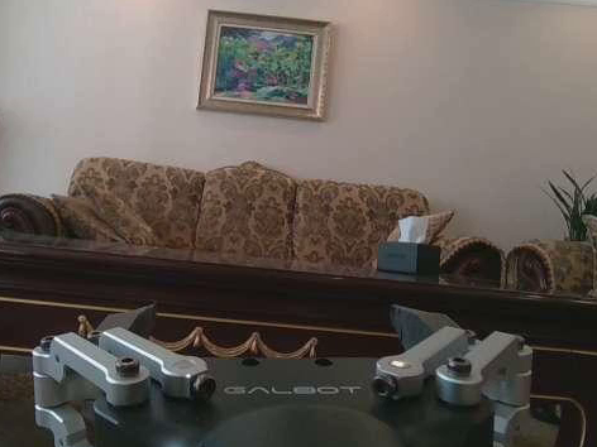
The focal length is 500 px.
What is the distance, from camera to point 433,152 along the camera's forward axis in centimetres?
325.8

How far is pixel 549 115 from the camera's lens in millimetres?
3356

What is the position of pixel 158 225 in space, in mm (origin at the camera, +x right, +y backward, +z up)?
(-777, -2706, -9)

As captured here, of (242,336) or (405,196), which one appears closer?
(242,336)

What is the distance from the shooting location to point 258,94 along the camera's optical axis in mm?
3151

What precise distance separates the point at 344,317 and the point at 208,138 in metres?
2.357

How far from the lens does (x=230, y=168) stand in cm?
291.1

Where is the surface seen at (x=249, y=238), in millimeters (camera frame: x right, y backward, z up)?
(-275, -2761, -78)

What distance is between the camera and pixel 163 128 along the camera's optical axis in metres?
3.082

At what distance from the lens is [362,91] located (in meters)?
3.232

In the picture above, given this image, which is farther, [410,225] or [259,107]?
[259,107]

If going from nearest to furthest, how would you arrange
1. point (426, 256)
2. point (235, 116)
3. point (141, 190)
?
point (426, 256) < point (141, 190) < point (235, 116)

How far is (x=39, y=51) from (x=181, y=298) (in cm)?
283.3

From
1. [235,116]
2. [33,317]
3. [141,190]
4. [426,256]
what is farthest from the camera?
[235,116]

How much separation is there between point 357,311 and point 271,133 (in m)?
2.329

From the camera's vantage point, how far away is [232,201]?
2.798 m

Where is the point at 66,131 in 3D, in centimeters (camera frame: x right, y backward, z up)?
(-147.7, -301.3, 58.4)

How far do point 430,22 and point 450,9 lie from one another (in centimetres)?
16.6

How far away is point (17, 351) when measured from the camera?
0.904 meters

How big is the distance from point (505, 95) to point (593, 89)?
23.51 inches

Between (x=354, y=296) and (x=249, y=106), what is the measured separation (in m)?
2.389

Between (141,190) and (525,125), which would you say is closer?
(141,190)

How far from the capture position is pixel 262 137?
314.9cm
